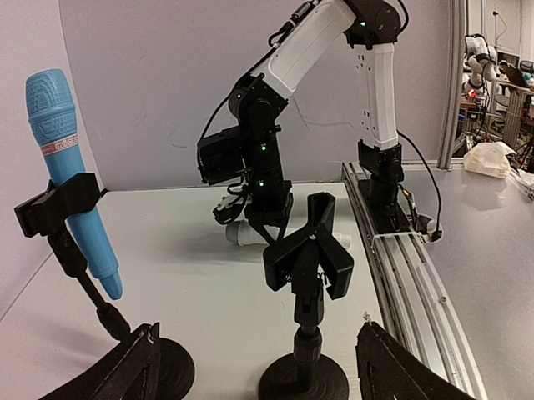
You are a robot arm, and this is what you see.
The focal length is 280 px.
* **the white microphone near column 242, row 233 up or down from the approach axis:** Down
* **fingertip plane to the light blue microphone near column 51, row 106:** 0.132 m
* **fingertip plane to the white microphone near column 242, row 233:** 0.374 m
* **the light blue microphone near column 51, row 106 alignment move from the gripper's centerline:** Left by 0.169 m, up by 0.076 m
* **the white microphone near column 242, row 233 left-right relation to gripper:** Left
